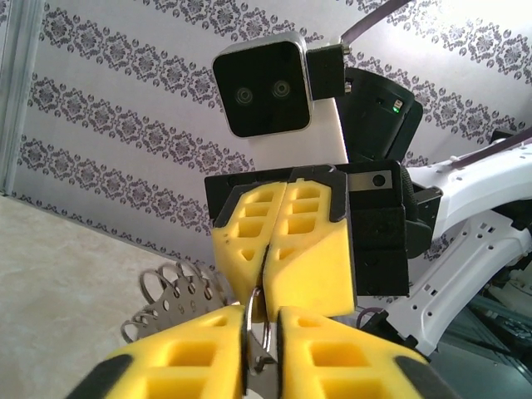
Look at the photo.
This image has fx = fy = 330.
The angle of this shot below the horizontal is 15 deg.
